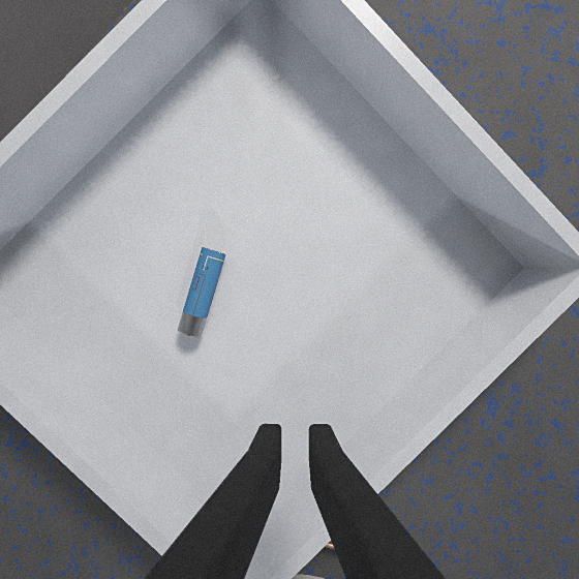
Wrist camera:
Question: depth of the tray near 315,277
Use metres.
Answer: 0.22

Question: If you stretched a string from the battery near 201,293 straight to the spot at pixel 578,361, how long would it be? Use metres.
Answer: 0.24

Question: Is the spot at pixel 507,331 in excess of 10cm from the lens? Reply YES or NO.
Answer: YES

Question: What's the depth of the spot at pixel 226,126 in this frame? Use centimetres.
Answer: 22

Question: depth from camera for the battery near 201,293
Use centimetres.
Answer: 21

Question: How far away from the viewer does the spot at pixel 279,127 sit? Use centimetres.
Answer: 22

